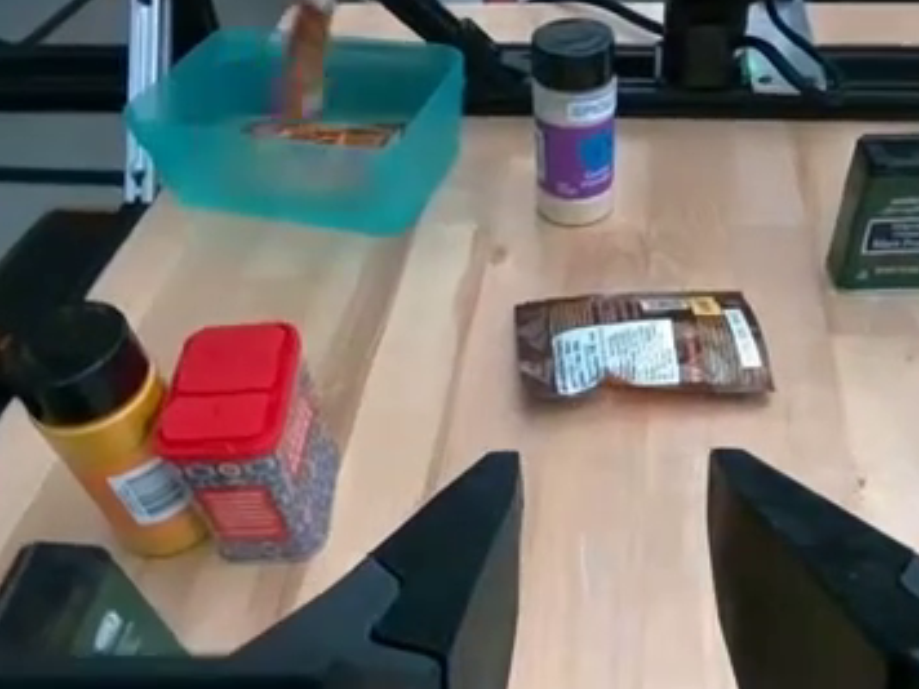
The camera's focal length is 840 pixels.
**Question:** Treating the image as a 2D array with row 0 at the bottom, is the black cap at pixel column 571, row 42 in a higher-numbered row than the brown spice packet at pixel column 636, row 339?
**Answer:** yes

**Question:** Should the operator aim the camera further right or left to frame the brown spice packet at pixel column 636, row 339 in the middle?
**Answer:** right

